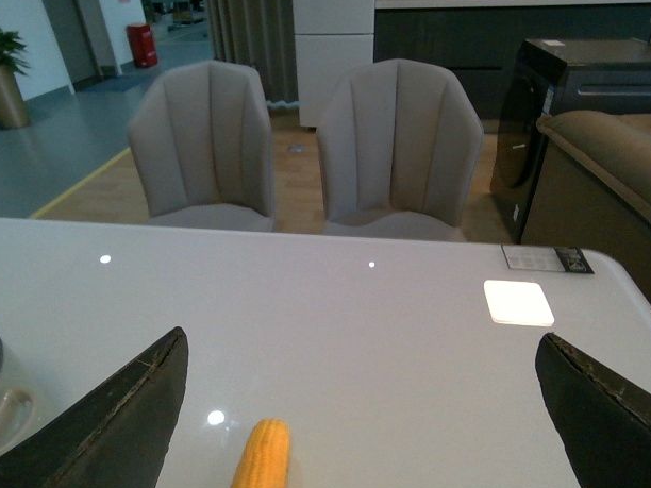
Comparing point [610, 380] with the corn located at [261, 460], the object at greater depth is the corn located at [261, 460].
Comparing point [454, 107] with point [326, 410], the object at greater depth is point [454, 107].
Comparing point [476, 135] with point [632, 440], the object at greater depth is point [476, 135].
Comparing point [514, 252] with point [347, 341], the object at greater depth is point [514, 252].
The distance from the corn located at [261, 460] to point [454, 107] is one hundred two centimetres.
